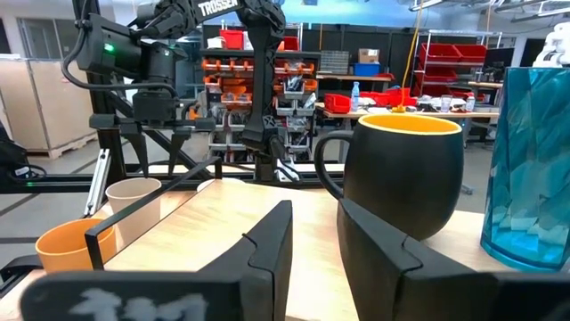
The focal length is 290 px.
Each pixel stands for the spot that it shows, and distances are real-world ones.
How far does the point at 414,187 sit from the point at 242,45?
220.6 cm

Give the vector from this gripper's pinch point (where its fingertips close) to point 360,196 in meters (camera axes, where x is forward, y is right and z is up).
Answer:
(0.147, 0.055, -0.013)

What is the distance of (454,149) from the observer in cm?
22.5

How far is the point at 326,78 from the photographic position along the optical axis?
3.786 m

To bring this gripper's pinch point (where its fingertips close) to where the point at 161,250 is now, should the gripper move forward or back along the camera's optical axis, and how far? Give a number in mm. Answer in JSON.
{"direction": "forward", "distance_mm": 138}

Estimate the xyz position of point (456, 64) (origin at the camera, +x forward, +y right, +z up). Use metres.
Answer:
(4.234, 2.514, 1.430)

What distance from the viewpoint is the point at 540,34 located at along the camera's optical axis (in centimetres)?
462.8

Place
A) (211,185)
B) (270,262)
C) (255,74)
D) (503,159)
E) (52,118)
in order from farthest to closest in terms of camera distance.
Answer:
1. (52,118)
2. (255,74)
3. (211,185)
4. (503,159)
5. (270,262)

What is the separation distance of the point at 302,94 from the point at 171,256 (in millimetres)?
2025

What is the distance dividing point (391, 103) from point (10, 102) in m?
3.855

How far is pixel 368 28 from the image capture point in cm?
451.0

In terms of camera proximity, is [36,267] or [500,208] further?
[36,267]

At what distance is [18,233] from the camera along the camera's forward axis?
1916 millimetres

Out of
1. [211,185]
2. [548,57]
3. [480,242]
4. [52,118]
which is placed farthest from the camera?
[52,118]

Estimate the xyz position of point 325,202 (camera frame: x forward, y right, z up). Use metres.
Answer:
(0.342, 0.046, -0.049)

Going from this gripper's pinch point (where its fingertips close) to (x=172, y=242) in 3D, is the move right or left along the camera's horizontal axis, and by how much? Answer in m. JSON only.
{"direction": "left", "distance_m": 0.114}

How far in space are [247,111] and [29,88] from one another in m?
2.493

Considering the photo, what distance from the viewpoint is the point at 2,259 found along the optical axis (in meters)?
1.669

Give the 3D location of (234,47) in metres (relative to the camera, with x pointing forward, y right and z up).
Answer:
(2.184, -0.396, 0.862)

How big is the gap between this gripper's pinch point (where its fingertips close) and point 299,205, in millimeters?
228

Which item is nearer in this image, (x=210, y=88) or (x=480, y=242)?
(x=480, y=242)

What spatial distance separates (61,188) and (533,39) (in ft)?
20.186

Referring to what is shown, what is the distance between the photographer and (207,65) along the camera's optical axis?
216.3cm

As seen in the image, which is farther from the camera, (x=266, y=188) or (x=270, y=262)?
(x=266, y=188)

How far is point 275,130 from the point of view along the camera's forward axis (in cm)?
69.9

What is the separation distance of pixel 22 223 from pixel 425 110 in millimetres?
3276

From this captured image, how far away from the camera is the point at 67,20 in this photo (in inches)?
158.79
